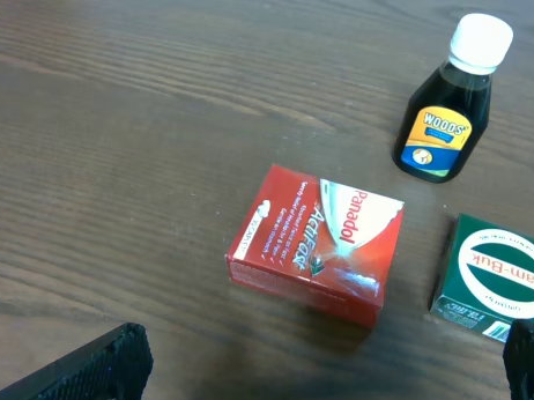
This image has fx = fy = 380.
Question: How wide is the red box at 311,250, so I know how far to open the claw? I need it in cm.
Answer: Around 8.3 centimeters.

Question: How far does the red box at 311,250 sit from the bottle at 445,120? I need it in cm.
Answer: Around 12.0 centimeters.

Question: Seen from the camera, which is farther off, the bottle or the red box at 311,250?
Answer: The bottle.

